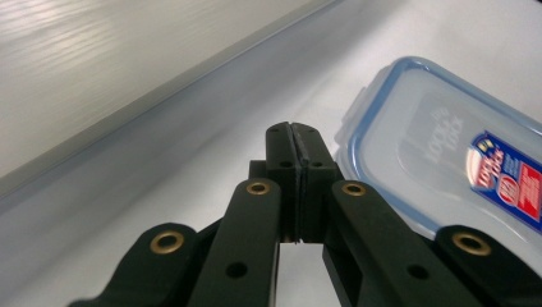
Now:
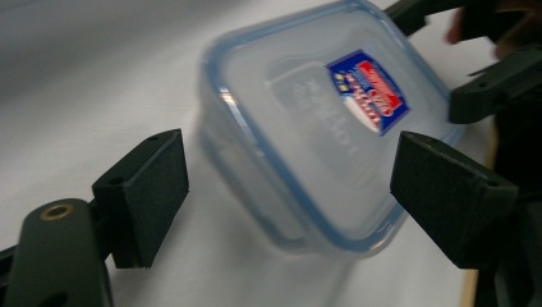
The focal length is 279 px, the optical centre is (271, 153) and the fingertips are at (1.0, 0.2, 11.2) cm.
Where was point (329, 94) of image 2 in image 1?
[462, 137]
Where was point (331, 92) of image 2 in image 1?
[466, 138]
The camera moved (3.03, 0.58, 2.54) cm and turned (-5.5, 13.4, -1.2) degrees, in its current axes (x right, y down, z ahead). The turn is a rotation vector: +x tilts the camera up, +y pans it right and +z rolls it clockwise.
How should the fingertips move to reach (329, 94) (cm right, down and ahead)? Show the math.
Same point in image 1: (462, 137)
Lens distortion: small
With the camera's turn undone = (462, 137) rotated by (5.5, -13.4, 1.2) degrees = (380, 116)
Parallax in x = 380 - 329 = 51 px
Pixels from centre = 380 - 271 = 109 px
Depth = (focal length × move right - pixels from centre × move ahead) / parallax = (279 × 3.03 - 109 × 2.54) / 51 = (845.37 - 276.86) / 51 = 568.51 / 51 = 11.1 cm
Right of the camera = (x - centre x) × depth / focal length = (329 - 271) × 11.1 / 279 = 2.3 cm
Down from the camera = (y - centre y) × depth / focal length = (94 - 153) × 11.1 / 279 = -2.3 cm
From the fingertips = (right, down, depth) - fingertips = (2.3, -2.3, 11.1) - (1.0, 0.2, 11.2) = (1.3, -2.5, -0.1) cm
Between the fingers? no
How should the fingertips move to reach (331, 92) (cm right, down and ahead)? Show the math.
Same point in image 1: (466, 138)
Lens distortion: small
With the camera's turn undone = (466, 138) rotated by (5.5, -13.4, 1.2) degrees = (383, 117)
Parallax in x = 383 - 331 = 52 px
Pixels from centre = 383 - 271 = 112 px
Depth = (focal length × move right - pixels from centre × move ahead) / parallax = (279 × 3.03 - 112 × 2.54) / 52 = (845.37 - 284.48) / 52 = 560.89 / 52 = 10.8 cm
Right of the camera = (x - centre x) × depth / focal length = (331 - 271) × 10.8 / 279 = 2.3 cm
Down from the camera = (y - centre y) × depth / focal length = (92 - 153) × 10.8 / 279 = -2.4 cm
From the fingertips = (right, down, depth) - fingertips = (2.3, -2.4, 10.8) - (1.0, 0.2, 11.2) = (1.3, -2.6, -0.4) cm
Between the fingers? no
